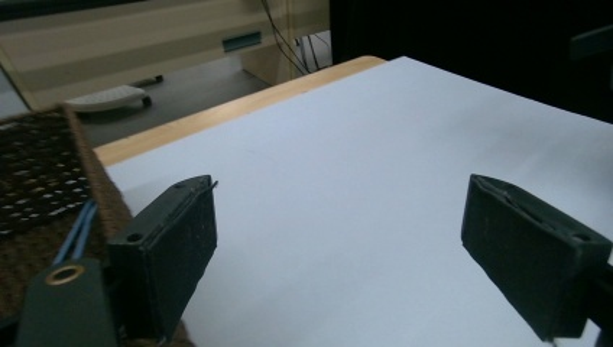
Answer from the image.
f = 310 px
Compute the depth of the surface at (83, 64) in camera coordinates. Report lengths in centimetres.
120.2 centimetres.
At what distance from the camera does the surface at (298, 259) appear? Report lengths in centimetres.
29.9 centimetres.
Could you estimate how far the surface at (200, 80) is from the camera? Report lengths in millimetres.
Approximately 2046 millimetres.
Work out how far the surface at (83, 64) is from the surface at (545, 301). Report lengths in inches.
They're about 60.1 inches apart.
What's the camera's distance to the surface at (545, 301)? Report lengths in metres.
Depth: 0.068 metres.
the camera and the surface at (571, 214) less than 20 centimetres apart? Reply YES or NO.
NO.
